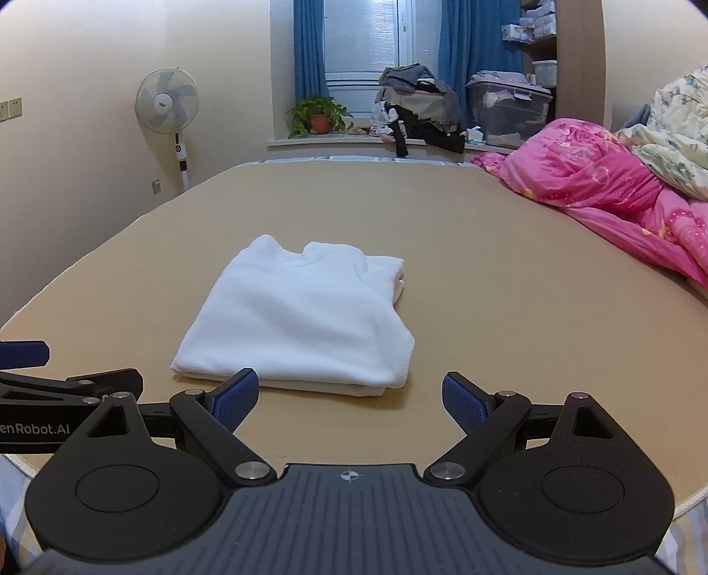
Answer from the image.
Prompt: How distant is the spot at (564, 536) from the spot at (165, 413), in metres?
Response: Somewhere around 0.101 metres.

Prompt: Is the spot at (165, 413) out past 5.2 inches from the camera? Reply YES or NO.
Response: NO

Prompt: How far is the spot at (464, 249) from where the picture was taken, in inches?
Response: I'd estimate 24.5 inches.

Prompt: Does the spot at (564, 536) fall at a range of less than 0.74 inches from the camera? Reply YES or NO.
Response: NO

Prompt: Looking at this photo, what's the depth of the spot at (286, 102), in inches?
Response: 84.0 inches or so.

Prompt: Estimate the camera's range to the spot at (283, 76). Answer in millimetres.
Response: Roughly 1996 millimetres.

